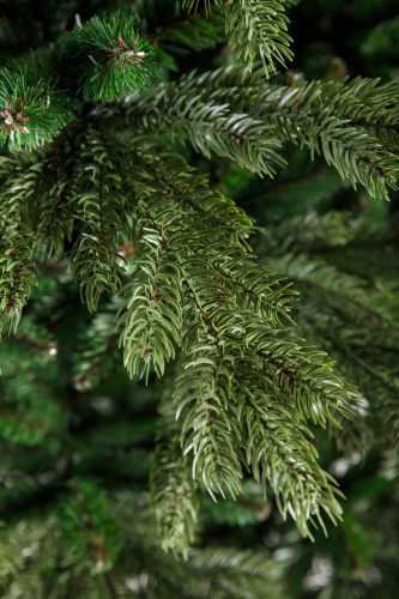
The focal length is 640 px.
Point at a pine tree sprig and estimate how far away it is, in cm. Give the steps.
Location: (107, 58)
Edges: (61, 56), (152, 59)
Size in the image = sqrt((152 - 61)^2 + (59 - 56)^2) = 91 px
True size: about 6.4 cm
Distance = focal length * true size / size in the image = 640 * 6.4 / 91 = 45.0 cm
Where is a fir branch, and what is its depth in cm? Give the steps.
Location: (97, 225)
Edges: (95, 309), (97, 133)
Size in the image = sqrt((97 - 95)^2 + (309 - 133)^2) = 176 px
True size: about 12.2 cm
Distance = focal length * true size / size in the image = 640 * 12.2 / 176 = 44.4 cm
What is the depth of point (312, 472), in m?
0.41
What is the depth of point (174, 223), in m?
0.45
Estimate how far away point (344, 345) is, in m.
0.57
